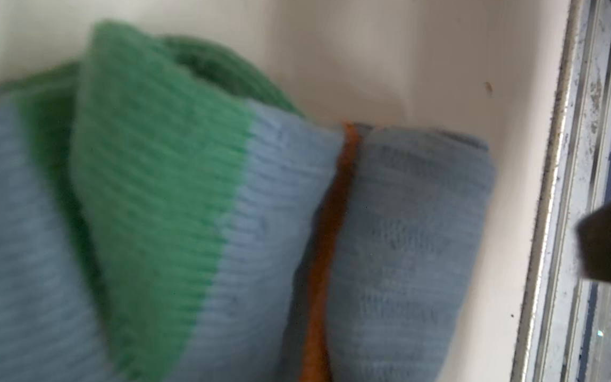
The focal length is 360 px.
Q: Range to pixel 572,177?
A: about 152 millimeters
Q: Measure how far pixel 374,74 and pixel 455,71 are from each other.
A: about 35 millimeters
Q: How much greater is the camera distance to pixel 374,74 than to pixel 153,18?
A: about 24 millimeters
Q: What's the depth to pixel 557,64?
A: about 142 millimeters
